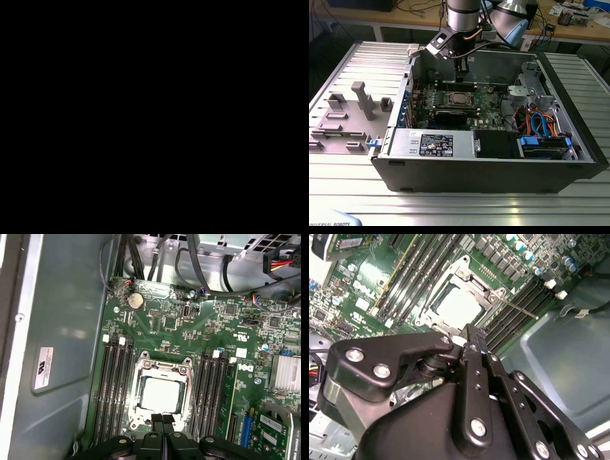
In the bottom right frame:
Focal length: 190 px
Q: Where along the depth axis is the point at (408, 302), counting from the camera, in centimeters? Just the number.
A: 22.3
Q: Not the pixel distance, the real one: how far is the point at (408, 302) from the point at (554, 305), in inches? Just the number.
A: 7.0
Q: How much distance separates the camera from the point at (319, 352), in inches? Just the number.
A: 9.5
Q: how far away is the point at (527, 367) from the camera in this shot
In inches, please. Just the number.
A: 8.5
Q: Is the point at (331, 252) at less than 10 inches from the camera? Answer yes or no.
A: Yes
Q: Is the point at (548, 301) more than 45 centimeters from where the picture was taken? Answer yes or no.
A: No
